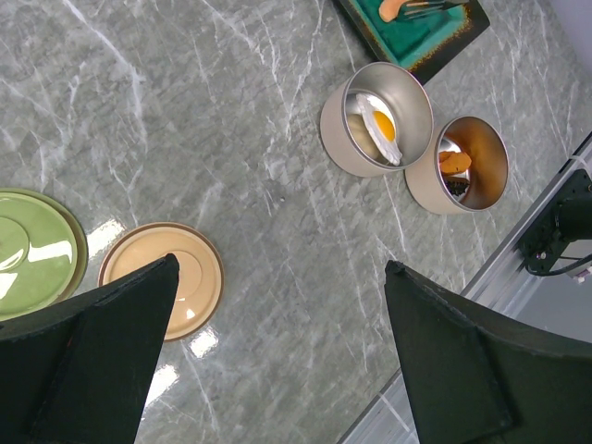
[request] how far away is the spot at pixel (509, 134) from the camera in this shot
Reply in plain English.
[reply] 0.541 m or so.
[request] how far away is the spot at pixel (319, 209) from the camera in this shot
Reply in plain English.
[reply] 0.417 m or so.
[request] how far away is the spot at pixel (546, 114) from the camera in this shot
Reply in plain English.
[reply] 0.577 m or so.
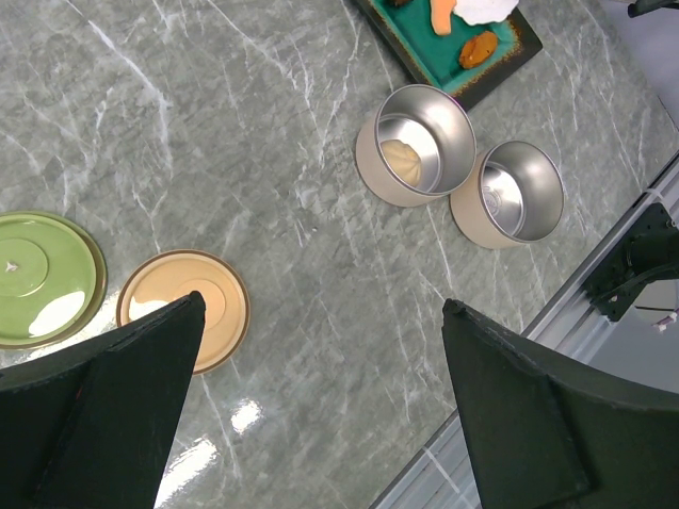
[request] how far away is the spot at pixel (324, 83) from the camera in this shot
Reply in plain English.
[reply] 0.457 m or so.
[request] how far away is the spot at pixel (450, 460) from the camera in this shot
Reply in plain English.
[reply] 0.453 m or so.
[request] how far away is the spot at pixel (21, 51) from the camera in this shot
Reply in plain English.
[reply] 0.363 m or so.
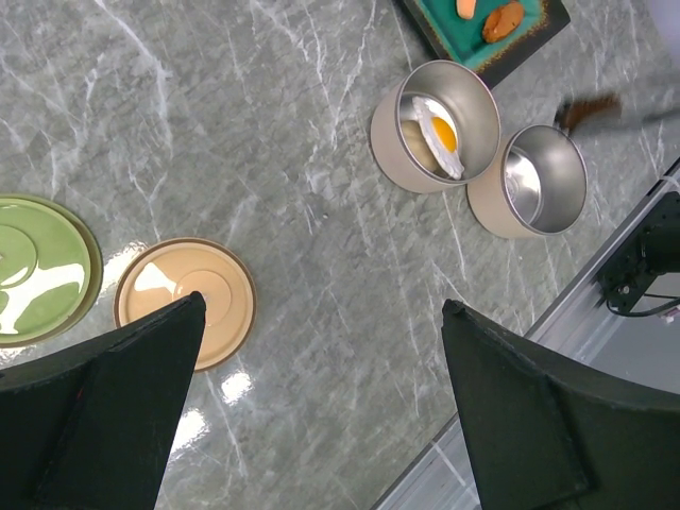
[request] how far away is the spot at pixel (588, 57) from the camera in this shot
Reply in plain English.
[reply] 0.544 m or so.
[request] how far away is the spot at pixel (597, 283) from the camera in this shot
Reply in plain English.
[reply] 0.531 m or so.
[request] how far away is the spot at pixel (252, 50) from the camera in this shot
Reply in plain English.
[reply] 0.383 m or so.
